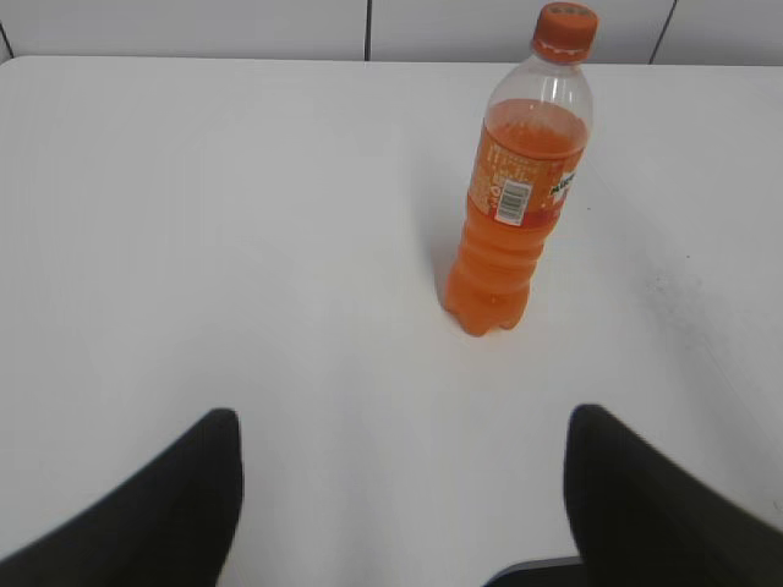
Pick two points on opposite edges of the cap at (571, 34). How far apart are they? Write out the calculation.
Actual size: about 2.6 cm
Edges: (536, 24), (593, 41)
Size in the image = sqrt((593 - 536)^2 + (41 - 24)^2) = 59 px
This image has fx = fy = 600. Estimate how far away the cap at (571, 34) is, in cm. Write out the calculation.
Distance from the camera = focal length * actual size / size in the image = 600 * 2.6 / 59 = 26.4 cm
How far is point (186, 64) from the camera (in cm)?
56.6
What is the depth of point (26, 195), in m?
0.426
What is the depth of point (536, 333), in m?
0.378
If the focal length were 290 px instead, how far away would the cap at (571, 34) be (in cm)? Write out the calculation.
Distance from the camera = focal length * actual size / size in the image = 290 * 2.6 / 59 = 12.8 cm
